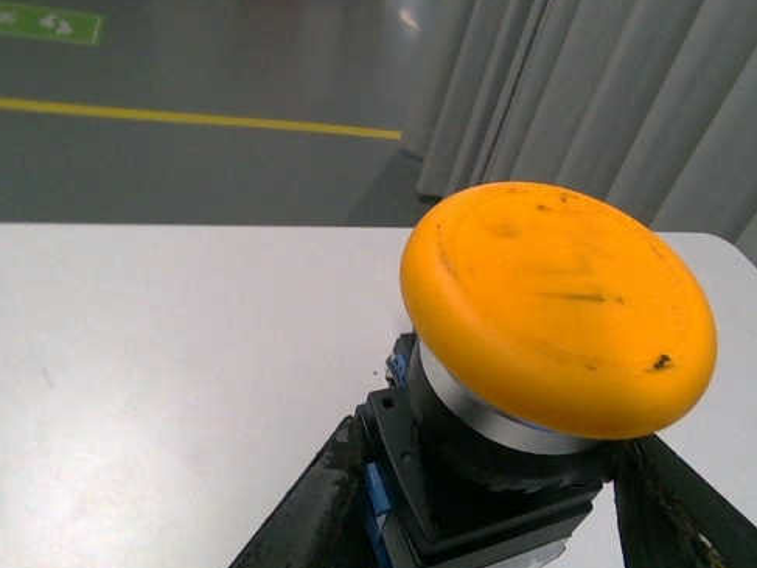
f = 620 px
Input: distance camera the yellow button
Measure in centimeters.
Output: About 6.9 centimetres.
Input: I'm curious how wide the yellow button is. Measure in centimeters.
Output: About 3.8 centimetres.
